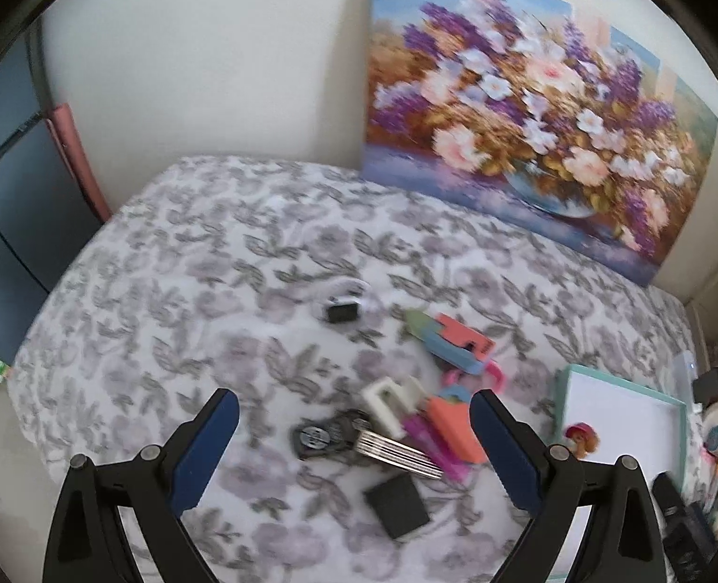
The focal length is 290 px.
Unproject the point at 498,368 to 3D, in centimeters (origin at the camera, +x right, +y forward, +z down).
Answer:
(14.5, 26.8, 7.7)

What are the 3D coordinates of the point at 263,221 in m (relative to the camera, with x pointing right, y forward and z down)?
(-0.145, 0.419, -0.109)

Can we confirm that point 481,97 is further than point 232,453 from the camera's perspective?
Yes

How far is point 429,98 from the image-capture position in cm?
35.1

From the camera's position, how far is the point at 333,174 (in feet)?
1.632

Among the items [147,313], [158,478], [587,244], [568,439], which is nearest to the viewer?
[158,478]

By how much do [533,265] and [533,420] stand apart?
0.744 feet

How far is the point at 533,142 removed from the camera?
1.077ft

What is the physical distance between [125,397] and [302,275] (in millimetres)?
276

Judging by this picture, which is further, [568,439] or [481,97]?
[481,97]

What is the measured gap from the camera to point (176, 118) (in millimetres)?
552

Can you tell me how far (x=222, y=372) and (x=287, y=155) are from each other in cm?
48.0

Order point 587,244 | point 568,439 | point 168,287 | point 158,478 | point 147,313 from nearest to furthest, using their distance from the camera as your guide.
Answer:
point 158,478
point 568,439
point 147,313
point 168,287
point 587,244

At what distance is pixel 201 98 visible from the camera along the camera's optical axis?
0.503 meters

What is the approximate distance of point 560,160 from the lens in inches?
12.78

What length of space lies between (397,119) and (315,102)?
7.34 inches

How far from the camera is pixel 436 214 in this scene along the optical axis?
429 millimetres

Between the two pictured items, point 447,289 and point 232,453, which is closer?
point 232,453

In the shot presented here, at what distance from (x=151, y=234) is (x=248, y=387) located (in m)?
0.362

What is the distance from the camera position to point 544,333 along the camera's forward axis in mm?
305

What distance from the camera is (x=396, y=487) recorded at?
0.190m

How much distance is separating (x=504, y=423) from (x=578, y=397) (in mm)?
283

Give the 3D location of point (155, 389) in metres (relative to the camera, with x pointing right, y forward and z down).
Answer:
(-0.232, 0.257, 0.108)
